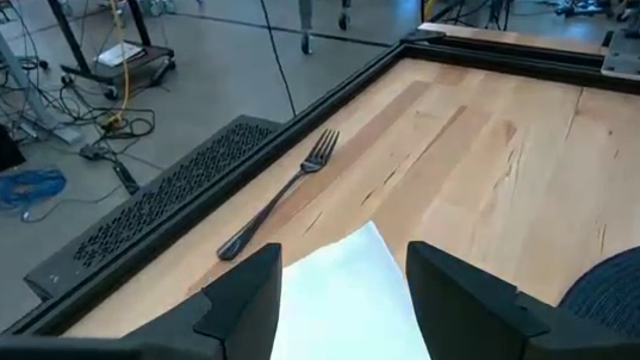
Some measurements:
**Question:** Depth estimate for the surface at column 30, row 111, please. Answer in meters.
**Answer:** 2.200

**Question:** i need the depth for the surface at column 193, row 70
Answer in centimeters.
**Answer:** 273.9

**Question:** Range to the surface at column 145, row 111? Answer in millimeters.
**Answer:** 2327

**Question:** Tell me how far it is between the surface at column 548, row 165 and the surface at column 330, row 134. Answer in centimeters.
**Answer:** 24.3

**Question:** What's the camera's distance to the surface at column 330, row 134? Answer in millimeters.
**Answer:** 481

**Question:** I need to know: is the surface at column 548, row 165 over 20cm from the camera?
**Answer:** Yes

